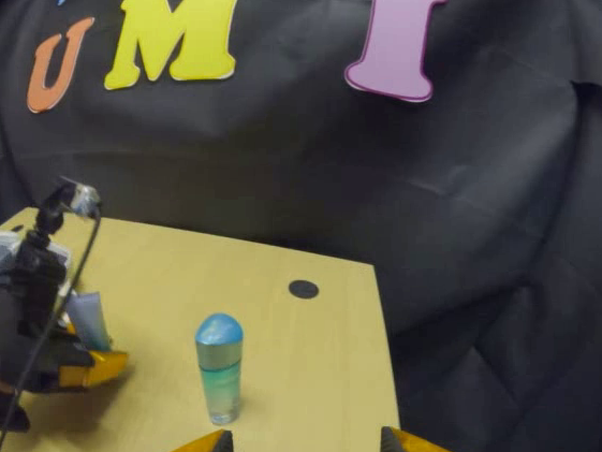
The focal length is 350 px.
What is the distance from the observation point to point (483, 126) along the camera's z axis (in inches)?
22.17

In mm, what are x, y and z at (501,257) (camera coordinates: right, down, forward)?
(460, 63, 666)

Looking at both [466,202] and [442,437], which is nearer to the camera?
[466,202]

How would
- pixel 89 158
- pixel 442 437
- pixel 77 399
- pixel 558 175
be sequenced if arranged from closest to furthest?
pixel 77 399 → pixel 558 175 → pixel 89 158 → pixel 442 437

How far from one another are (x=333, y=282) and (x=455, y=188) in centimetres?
32.7

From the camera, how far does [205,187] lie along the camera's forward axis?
67.4cm

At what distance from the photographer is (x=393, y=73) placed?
1.699 feet

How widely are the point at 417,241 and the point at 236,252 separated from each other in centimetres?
37.5

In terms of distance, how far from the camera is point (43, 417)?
238mm

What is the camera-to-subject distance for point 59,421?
0.793ft

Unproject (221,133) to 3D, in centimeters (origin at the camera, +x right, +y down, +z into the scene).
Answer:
(-15.2, -20.7, 61.4)

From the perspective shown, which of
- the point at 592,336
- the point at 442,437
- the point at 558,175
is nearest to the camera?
the point at 592,336

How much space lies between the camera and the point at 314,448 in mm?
283

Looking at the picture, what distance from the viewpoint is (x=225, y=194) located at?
2.223 feet

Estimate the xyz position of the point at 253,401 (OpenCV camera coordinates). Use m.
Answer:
(-0.057, 0.228, 0.336)

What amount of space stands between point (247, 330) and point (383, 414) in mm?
233

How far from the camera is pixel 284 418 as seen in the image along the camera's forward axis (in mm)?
319

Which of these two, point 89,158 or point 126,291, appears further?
point 89,158

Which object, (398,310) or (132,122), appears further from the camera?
(398,310)

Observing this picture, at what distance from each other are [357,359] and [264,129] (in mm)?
475

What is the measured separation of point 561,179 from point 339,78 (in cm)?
53.9

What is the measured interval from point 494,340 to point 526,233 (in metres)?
0.340

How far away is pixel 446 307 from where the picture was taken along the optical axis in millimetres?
733
